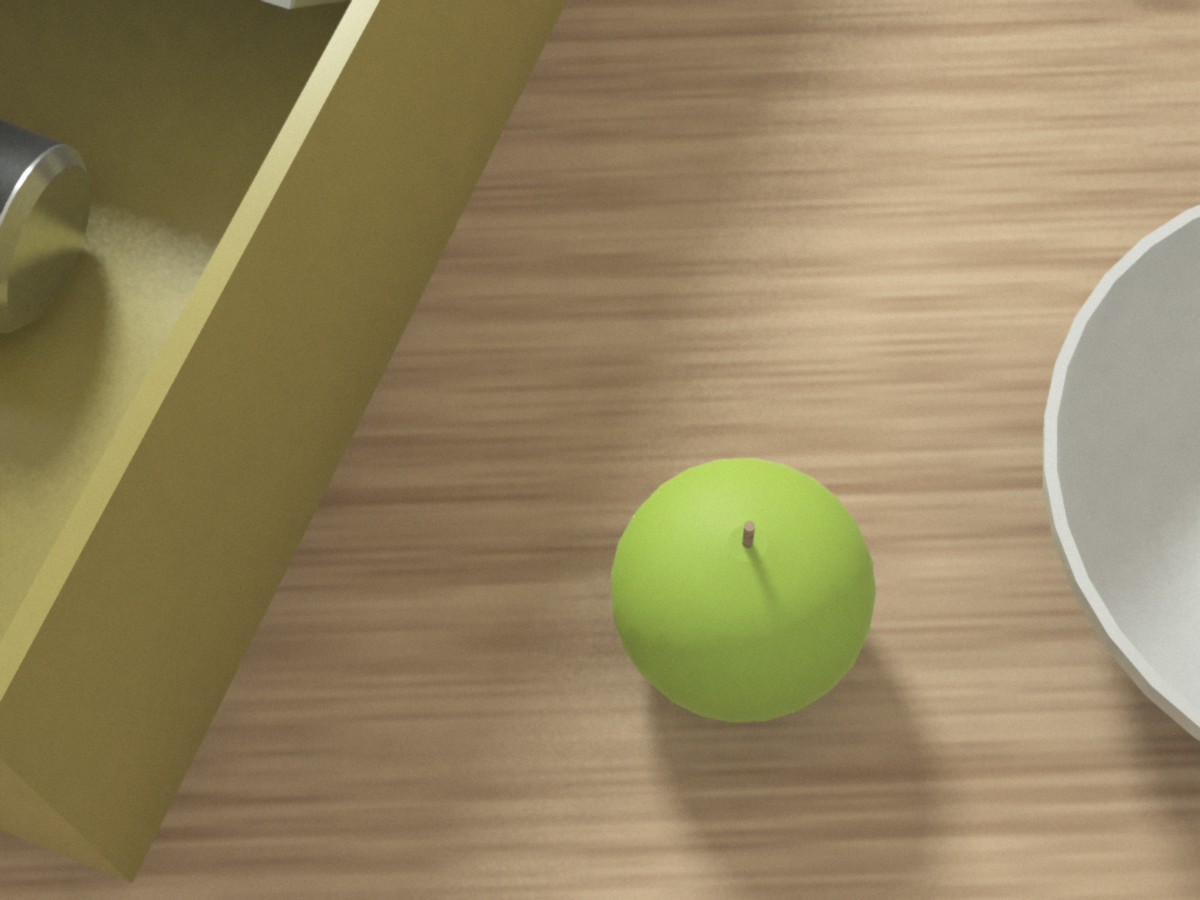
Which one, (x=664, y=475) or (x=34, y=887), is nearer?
(x=34, y=887)

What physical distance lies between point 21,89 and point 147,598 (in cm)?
21.5

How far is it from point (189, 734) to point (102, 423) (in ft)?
0.313

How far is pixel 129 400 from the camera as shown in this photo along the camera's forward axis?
0.532 m

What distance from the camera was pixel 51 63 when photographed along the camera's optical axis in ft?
1.904

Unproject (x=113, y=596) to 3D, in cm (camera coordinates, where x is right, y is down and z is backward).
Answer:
(-10.1, 3.0, -40.9)

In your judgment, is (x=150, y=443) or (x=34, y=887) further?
(x=34, y=887)

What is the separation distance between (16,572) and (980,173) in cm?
28.6

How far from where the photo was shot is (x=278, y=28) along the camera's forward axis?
22.98 inches

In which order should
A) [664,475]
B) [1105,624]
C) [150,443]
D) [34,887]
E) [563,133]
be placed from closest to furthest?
1. [150,443]
2. [1105,624]
3. [34,887]
4. [664,475]
5. [563,133]

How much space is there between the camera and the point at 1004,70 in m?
0.575

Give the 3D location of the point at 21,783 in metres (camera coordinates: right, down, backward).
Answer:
(-0.118, 0.068, -0.402)

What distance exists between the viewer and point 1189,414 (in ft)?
1.700

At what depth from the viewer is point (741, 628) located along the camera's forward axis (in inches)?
17.58

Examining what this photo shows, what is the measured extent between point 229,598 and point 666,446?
0.404ft

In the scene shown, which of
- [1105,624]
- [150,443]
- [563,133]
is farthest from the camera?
[563,133]

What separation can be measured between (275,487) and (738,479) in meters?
0.114

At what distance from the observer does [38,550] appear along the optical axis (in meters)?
0.514

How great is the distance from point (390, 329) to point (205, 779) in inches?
5.04

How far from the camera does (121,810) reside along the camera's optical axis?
45.6cm

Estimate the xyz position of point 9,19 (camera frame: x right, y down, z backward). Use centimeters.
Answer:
(-17.6, -12.8, -58.7)

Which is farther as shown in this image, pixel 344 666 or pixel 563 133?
pixel 563 133

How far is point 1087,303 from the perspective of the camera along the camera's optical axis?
1.591 ft
